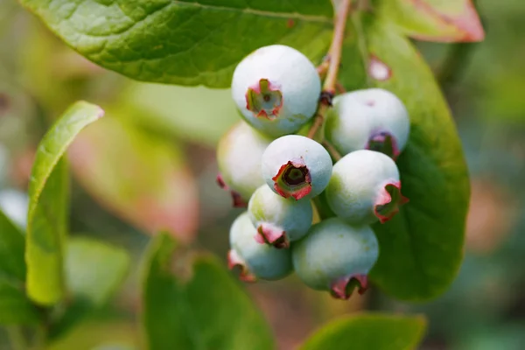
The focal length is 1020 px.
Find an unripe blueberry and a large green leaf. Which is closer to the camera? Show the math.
Unripe blueberry: pixel (276, 89), depth ≈ 13.5 cm
Large green leaf: pixel (420, 166), depth ≈ 15.8 cm
Compare the depths: 13.5 < 15.8
Closer: unripe blueberry
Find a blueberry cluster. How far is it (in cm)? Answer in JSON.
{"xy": [308, 174], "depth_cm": 12.9}
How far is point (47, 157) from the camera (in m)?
0.14
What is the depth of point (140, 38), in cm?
14.9
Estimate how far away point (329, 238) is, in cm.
13.8
